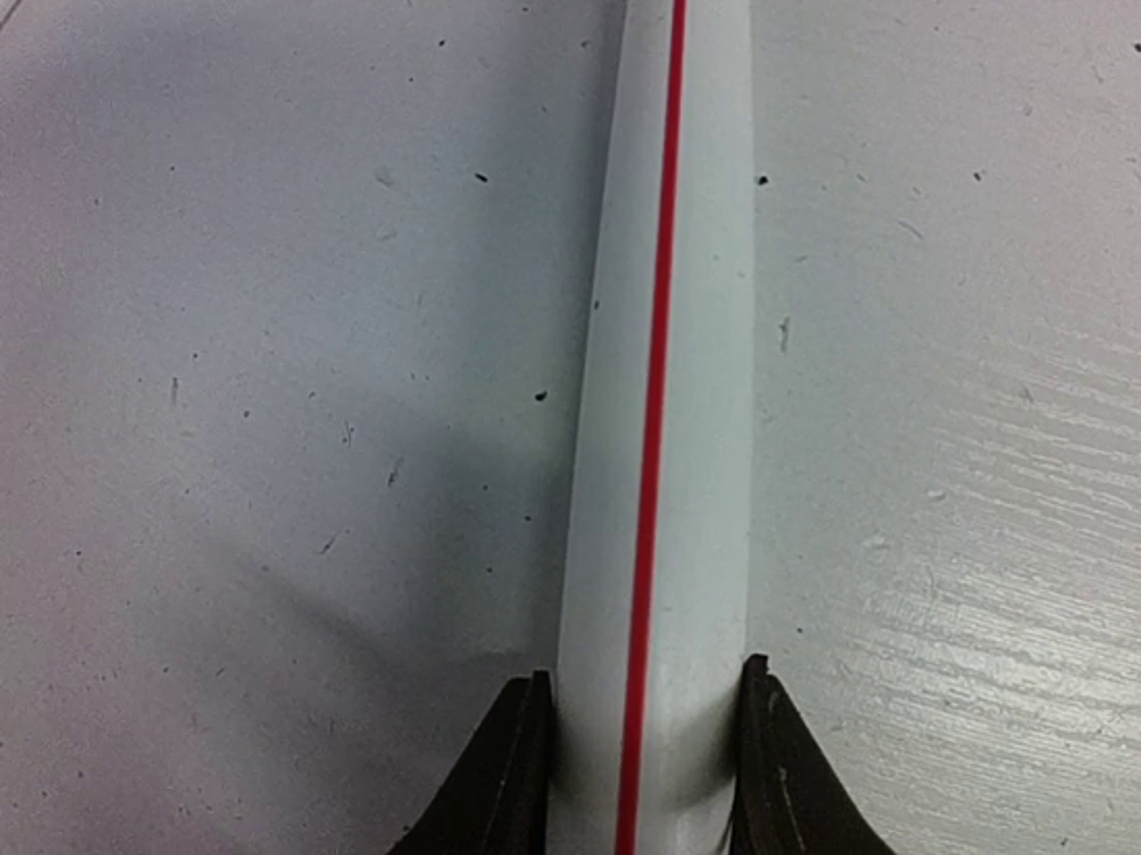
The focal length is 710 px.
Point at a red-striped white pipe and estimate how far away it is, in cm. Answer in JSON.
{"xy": [652, 646], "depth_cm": 9.3}
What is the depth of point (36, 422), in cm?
13.6
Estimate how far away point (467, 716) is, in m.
0.10
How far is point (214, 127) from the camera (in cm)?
16.5
